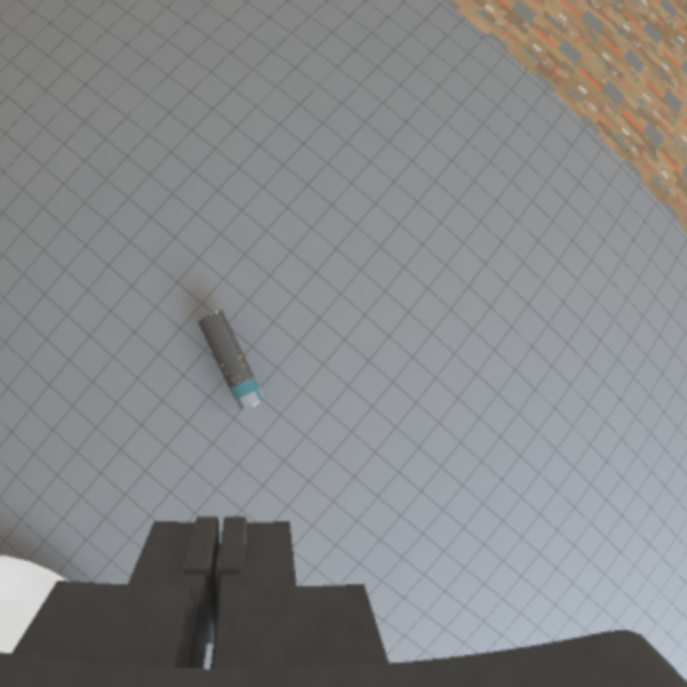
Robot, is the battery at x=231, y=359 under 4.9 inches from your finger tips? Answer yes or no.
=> No
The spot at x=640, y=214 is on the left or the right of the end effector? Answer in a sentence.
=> Relative to the gripper, the spot at x=640, y=214 is on the right.
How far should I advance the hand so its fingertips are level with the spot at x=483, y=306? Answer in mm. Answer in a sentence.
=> The approach-axis offset between the TCP and the spot at x=483, y=306 is 196 millimeters.
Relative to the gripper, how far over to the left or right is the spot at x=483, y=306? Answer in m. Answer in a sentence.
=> I need to move sideways to line up with the spot at x=483, y=306, and the move is 0.133 meters to the right.
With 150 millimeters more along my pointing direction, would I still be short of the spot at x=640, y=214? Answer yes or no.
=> Yes
